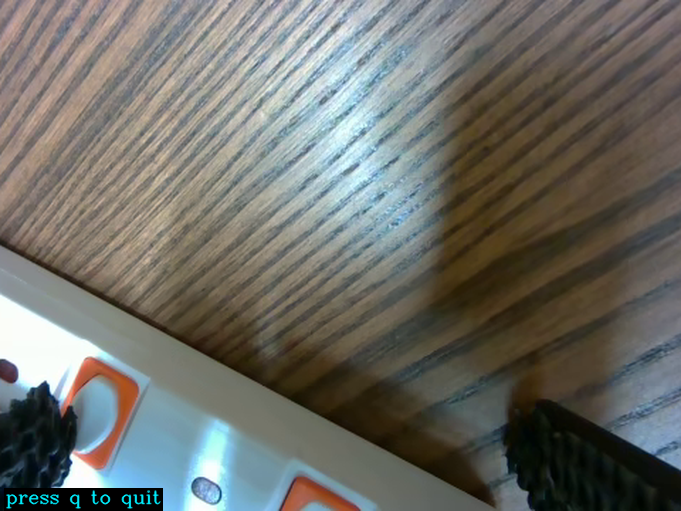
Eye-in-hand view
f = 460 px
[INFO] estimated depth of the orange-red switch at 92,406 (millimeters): 98
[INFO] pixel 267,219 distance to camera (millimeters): 102
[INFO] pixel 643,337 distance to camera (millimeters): 91
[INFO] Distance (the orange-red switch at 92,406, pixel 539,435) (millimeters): 94
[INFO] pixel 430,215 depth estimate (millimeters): 94
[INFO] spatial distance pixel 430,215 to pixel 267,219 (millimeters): 35
